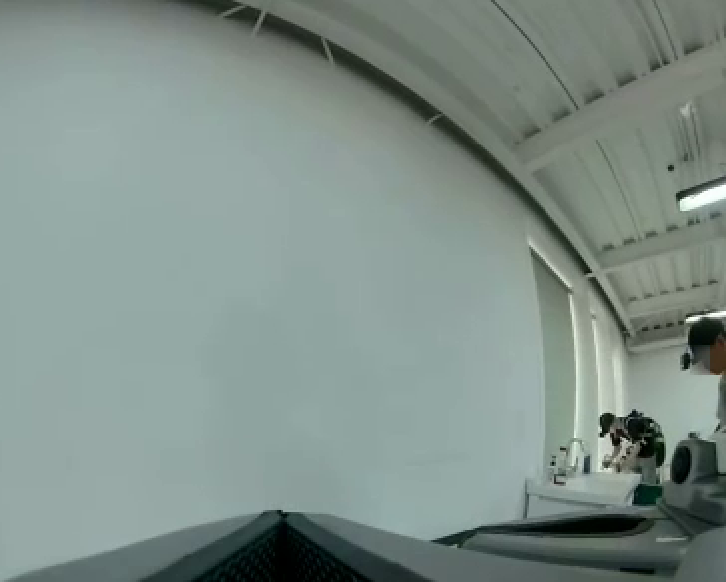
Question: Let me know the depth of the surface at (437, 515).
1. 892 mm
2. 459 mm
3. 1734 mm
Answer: 1

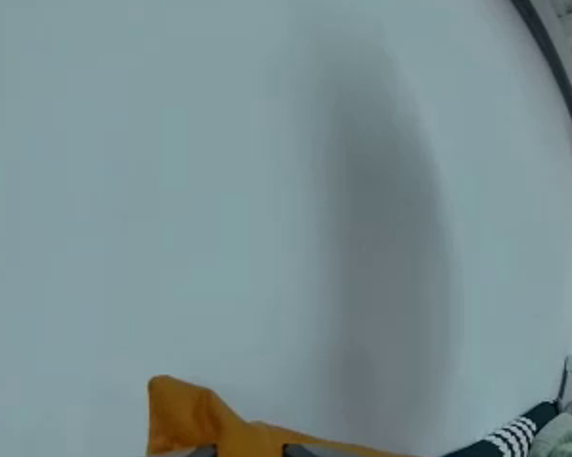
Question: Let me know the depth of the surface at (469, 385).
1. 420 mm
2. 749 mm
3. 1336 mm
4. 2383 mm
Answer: 1

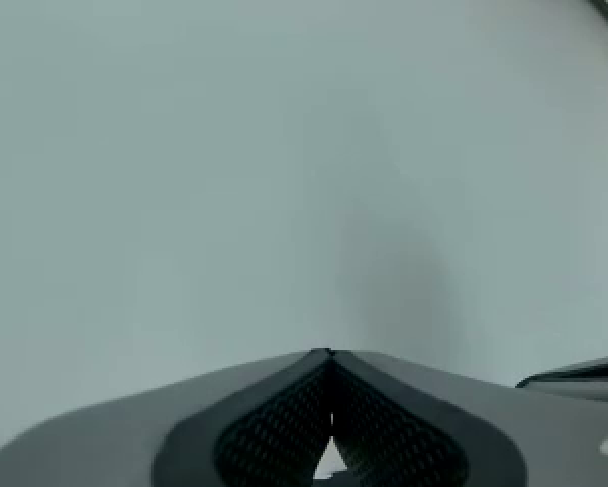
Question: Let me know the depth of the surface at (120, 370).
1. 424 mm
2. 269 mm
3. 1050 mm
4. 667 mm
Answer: 1

